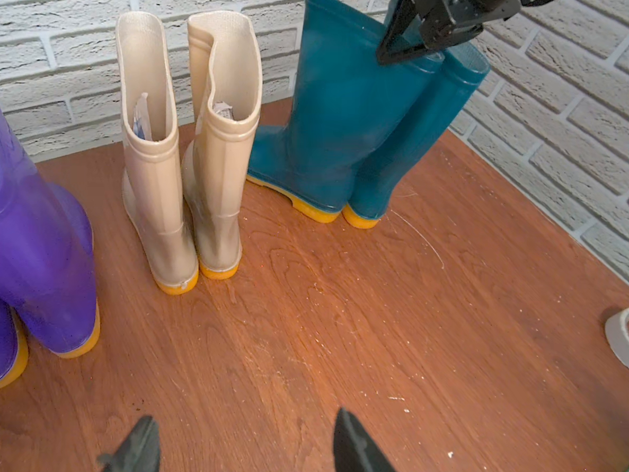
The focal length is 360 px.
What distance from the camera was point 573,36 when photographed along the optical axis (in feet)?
2.08

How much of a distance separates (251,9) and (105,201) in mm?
393

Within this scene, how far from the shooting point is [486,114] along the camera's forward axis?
0.78 meters

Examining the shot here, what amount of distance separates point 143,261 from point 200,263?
8.1 cm

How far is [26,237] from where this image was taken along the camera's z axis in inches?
8.10

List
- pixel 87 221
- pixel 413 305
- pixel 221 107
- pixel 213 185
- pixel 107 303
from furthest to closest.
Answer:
pixel 413 305 > pixel 87 221 > pixel 107 303 > pixel 221 107 > pixel 213 185

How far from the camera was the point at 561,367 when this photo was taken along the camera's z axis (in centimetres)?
53.3

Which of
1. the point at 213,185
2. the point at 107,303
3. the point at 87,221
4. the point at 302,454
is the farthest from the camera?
the point at 87,221

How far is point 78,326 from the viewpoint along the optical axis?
0.34 metres

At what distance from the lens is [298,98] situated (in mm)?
452

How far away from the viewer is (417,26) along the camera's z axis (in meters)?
0.36

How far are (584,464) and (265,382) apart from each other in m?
0.36

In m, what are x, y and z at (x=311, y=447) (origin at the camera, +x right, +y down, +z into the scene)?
(-0.007, 0.210, 0.394)

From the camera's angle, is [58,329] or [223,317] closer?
[58,329]

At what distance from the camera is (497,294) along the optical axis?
22.60 inches

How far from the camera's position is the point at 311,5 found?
0.37m

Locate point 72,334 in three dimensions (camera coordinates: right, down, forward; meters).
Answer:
(-0.250, 0.095, 0.333)

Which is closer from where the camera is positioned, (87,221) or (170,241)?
(170,241)

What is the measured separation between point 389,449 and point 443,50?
39.2 centimetres

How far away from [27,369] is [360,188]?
0.47m

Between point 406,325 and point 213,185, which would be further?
point 406,325

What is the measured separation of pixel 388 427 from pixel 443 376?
0.10 m

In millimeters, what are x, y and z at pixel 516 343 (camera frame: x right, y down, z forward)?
(259, 131, 536)
